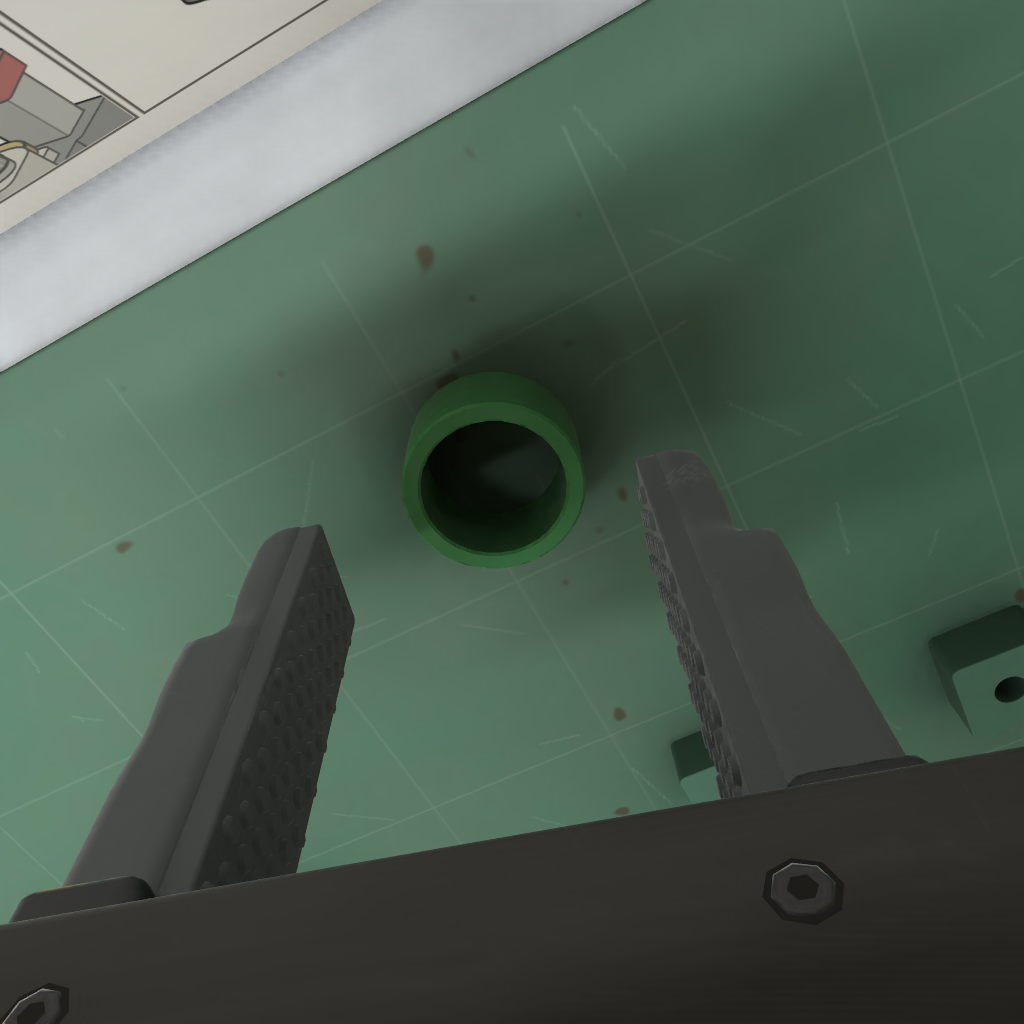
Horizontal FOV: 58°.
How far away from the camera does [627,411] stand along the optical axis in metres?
0.186

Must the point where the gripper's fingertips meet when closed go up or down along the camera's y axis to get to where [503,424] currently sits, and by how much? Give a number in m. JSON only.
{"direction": "up", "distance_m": 0.023}

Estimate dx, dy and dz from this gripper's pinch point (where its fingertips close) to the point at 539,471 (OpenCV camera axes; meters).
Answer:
(0.009, -0.013, 0.039)

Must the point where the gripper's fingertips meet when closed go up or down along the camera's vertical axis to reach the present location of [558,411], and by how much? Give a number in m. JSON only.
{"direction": "up", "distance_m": 0.024}

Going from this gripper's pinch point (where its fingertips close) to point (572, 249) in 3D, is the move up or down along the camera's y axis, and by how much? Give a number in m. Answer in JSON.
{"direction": "up", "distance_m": 0.054}

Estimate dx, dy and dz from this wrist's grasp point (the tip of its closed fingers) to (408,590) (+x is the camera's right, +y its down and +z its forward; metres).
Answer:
(-0.019, 0.013, 0.052)

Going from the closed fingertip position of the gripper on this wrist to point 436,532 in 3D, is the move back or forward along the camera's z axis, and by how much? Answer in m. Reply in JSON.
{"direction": "forward", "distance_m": 0.025}

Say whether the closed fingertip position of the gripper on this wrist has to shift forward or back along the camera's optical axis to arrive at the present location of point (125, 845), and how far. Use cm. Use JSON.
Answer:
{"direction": "back", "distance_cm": 6.2}

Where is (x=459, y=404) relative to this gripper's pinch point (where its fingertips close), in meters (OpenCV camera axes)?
(-0.006, -0.025, 0.015)

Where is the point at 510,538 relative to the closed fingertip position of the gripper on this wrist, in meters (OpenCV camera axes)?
(0.003, 0.000, 0.032)

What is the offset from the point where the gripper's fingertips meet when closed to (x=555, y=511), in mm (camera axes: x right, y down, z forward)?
(12, -5, 28)

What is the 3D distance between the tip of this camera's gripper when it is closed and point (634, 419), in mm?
50

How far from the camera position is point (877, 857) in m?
0.057

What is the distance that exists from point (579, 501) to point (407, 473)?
0.033 m

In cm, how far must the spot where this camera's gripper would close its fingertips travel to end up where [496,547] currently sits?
2.9

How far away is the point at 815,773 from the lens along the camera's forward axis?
0.079 metres

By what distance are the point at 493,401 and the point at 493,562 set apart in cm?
3.3

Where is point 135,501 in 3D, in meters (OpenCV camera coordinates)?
(-0.079, -0.002, 0.193)

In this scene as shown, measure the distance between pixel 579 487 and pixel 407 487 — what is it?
0.106 feet

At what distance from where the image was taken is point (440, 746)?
225 mm
